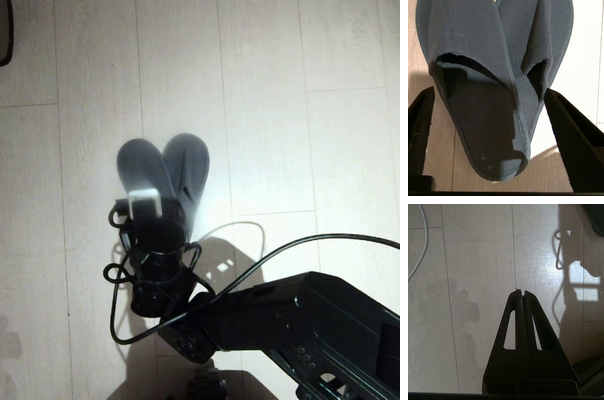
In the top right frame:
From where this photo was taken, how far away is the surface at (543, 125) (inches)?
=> roughly 9.7 in
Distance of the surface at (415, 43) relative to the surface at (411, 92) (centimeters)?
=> roughly 6.4 cm
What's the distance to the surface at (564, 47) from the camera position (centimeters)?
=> roughly 25.5 cm
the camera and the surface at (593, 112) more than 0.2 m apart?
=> yes
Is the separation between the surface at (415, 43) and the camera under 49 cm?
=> yes
